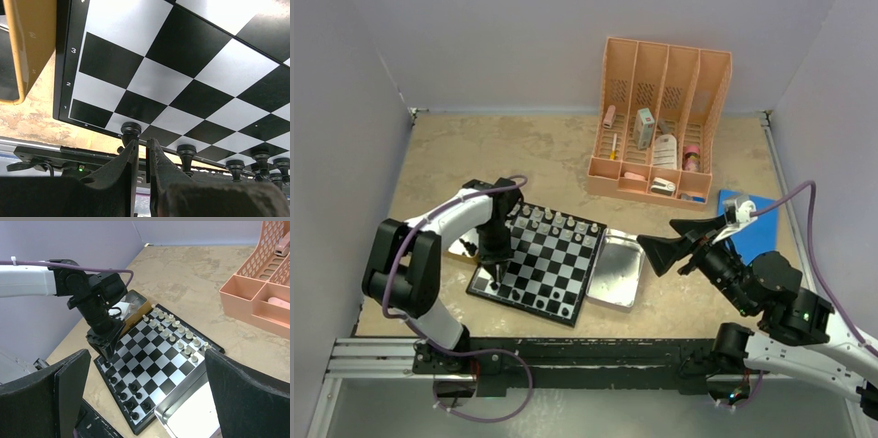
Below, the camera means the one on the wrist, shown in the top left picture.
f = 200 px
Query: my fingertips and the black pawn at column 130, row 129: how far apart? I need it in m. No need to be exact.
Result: The fingertips are 0.02 meters from the black pawn at column 130, row 129.
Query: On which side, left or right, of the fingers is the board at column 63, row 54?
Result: For the board at column 63, row 54, it's left.
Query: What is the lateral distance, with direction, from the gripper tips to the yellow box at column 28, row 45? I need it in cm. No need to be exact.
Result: Roughly 4 centimeters to the left for the yellow box at column 28, row 45.
